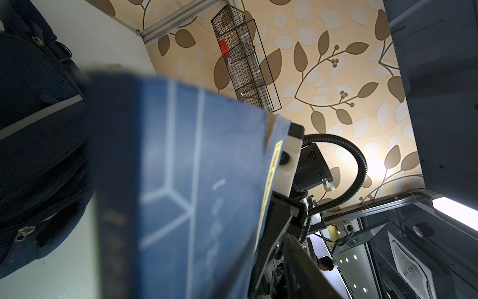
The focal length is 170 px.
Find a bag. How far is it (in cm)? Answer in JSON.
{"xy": [45, 188], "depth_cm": 23.0}
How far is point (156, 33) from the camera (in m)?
0.720
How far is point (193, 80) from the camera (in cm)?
76.2
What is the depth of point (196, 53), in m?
0.738
